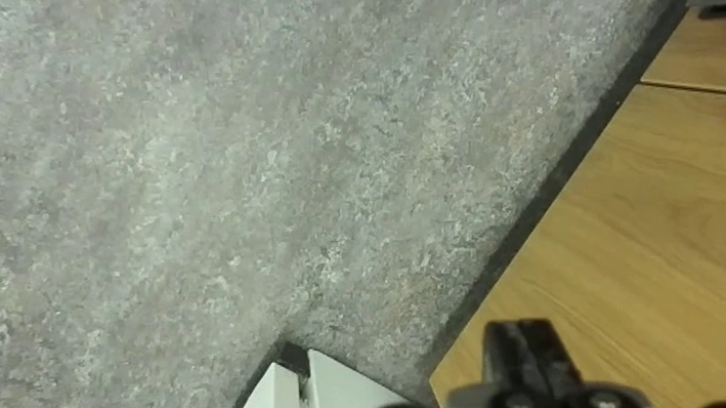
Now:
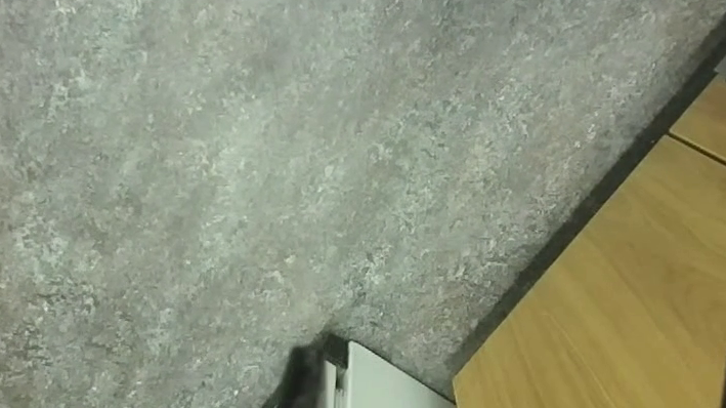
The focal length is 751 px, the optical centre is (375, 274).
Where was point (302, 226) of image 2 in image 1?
[246, 221]
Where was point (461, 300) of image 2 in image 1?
[428, 294]
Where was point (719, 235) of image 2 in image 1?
out of view
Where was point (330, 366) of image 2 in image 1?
[291, 375]
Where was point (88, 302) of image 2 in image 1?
[1, 331]
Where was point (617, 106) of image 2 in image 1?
[578, 66]
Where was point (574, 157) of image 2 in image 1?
[537, 125]
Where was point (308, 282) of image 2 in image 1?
[257, 286]
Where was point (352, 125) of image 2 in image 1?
[295, 104]
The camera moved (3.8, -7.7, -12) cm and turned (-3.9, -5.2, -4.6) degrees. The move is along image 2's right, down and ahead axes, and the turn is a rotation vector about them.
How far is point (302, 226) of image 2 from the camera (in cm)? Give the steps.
Same point in image 1: (246, 221)
Lens distortion: small
Without the rotation = (246, 221) rotated by (3.9, 5.2, 4.6) degrees = (321, 163)
Parallax in y = 163 - 226 = -63 px
Pixels from centre = 163 - 274 = -111 px
Depth = (focal length * move down - pixels from centre * move ahead) / parallax = (751 * (-7.7) - (-111) * (-12)) / (-63) = (-5782.7 - 1332) / (-63) = -7114.7 / (-63) = 112.9 cm
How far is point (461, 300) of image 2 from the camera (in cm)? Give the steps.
Same point in image 1: (428, 294)
Lens distortion: small
Without the rotation = (428, 294) rotated by (3.9, 5.2, 4.6) degrees = (497, 250)
Parallax in y = 250 - 300 = -50 px
Pixels from centre = 250 - 274 = -24 px
Depth = (focal length * move down - pixels from centre * move ahead) / parallax = (751 * (-7.7) - (-24) * (-12)) / (-50) = (-5782.7 - 288) / (-50) = -6070.7 / (-50) = 121.4 cm
